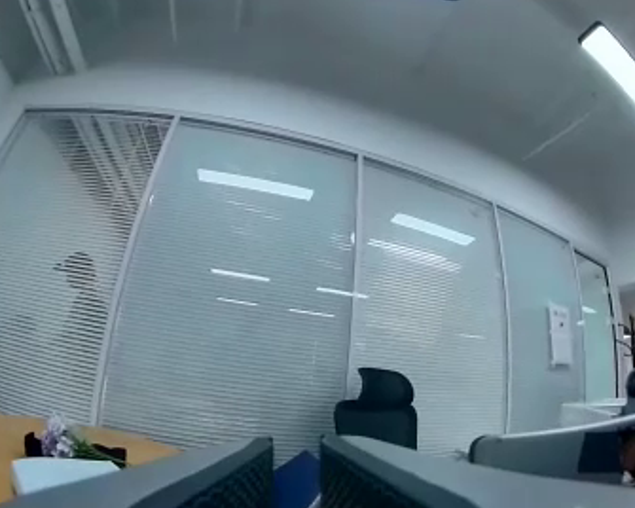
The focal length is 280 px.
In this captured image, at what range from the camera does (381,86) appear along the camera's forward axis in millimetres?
2132

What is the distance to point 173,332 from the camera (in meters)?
1.111

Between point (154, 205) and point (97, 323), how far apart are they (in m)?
0.625

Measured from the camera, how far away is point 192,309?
3.842ft

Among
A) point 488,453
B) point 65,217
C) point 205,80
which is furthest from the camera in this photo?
point 205,80

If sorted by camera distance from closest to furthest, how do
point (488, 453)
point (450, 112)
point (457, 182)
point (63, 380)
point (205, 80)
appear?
point (488, 453) < point (63, 380) < point (205, 80) < point (457, 182) < point (450, 112)

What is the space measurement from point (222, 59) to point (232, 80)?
0.254 m

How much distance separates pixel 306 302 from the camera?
1.333m

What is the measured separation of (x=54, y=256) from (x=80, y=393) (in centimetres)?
66.6

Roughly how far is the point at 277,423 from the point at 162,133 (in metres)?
1.650

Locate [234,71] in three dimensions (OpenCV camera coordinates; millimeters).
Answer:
(-542, -1267, 1785)

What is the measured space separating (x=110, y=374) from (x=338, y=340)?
1043 mm

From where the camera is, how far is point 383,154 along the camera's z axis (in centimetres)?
184.8

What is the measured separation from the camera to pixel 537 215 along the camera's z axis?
7.306 ft

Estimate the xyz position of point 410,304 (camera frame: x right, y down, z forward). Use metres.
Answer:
(0.505, 0.263, 1.497)

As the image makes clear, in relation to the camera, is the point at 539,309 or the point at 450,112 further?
the point at 450,112

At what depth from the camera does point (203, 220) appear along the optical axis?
1.343 metres

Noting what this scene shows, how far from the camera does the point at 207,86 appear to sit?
1672 mm

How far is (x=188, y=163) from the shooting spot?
143.9 cm

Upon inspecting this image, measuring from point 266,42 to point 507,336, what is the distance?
106.21 inches

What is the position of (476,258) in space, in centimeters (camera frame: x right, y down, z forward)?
(105.5, 0.8, 178.8)

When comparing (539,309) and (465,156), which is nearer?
(539,309)

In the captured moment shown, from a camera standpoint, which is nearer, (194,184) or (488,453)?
(488,453)
